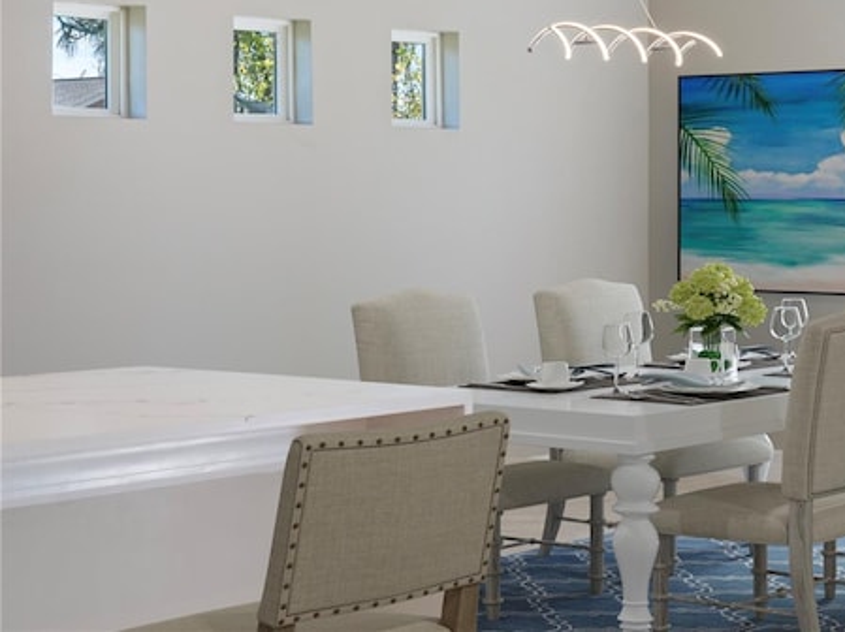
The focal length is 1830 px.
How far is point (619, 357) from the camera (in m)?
5.348
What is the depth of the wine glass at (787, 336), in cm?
589.8
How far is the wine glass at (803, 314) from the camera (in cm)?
596.7
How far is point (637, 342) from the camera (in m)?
5.588
